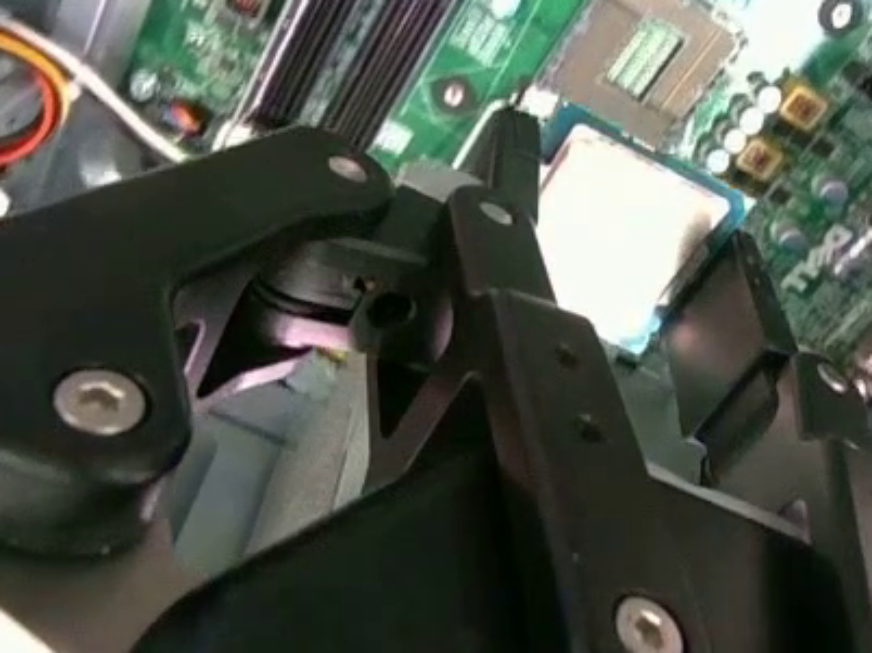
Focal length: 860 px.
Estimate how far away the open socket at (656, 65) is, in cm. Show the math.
Actual span ≈ 3.9 cm
Edges: (584, 14), (699, 96)
Span in the image = √((699 - 584)² + (96 - 14)²) = 141 px
Depth = focal length · actual span / span in the image = 860 · 3.9 / 141 = 23.8 cm
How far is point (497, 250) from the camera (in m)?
0.10
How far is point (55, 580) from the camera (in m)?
0.06
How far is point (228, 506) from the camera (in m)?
0.29
